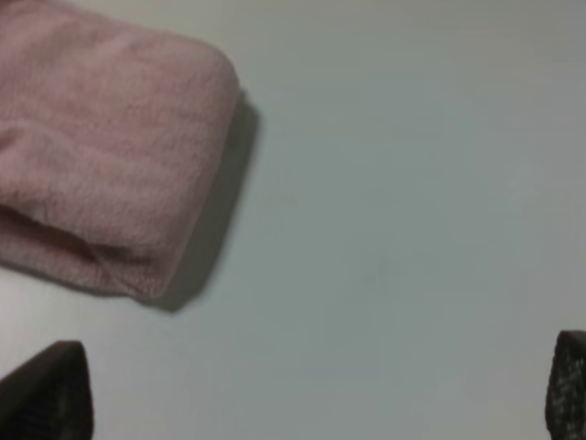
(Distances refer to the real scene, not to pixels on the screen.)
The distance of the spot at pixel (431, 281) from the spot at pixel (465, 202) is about 0.070 m.
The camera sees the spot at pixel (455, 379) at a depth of 0.380 m.
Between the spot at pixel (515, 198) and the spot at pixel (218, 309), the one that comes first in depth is the spot at pixel (218, 309).
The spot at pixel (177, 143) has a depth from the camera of 0.380 m.
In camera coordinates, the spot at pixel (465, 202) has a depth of 0.438 m.
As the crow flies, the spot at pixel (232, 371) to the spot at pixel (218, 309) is 0.040 m.
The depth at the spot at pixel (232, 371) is 0.367 m.
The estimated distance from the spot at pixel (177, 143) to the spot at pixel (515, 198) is 0.247 m.
